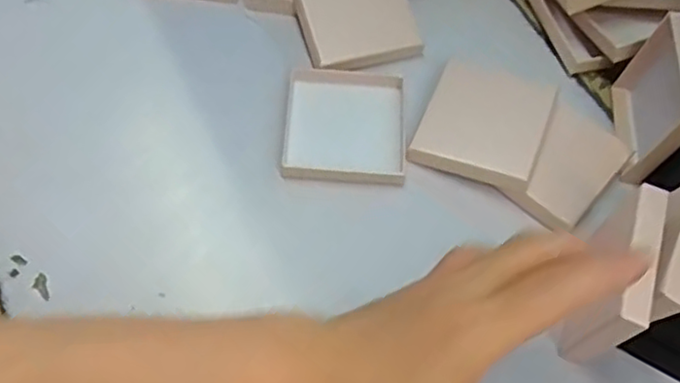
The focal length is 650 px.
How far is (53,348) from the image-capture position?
0.799 ft

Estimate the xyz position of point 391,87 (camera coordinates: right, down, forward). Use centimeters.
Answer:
(3.3, -6.8, 42.6)

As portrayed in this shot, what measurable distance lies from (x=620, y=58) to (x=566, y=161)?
0.289 feet

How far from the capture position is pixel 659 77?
412 millimetres

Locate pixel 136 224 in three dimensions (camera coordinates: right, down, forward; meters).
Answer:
(-0.118, 0.019, 0.378)

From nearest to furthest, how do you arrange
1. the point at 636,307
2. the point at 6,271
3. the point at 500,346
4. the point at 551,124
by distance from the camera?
the point at 500,346 → the point at 636,307 → the point at 6,271 → the point at 551,124

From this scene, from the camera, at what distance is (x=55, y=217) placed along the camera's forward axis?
375 mm

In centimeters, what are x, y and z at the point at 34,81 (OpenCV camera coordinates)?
(-19.3, -7.0, 41.0)

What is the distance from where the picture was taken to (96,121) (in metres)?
0.406

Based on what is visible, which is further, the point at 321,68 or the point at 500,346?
the point at 321,68

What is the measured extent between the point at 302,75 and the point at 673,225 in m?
0.234

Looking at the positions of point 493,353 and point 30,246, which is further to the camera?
point 30,246

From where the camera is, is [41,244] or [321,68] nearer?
[41,244]

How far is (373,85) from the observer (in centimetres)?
42.6

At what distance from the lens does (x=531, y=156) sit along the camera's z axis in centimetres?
38.7

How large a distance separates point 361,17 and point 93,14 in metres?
0.182

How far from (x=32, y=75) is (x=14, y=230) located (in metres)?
0.106

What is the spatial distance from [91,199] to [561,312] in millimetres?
273

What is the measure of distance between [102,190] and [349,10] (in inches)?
7.85

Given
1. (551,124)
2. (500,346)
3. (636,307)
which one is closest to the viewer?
(500,346)

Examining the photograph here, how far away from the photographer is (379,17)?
0.445m

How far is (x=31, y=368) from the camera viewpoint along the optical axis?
23.8 centimetres

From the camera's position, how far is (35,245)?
14.48 inches
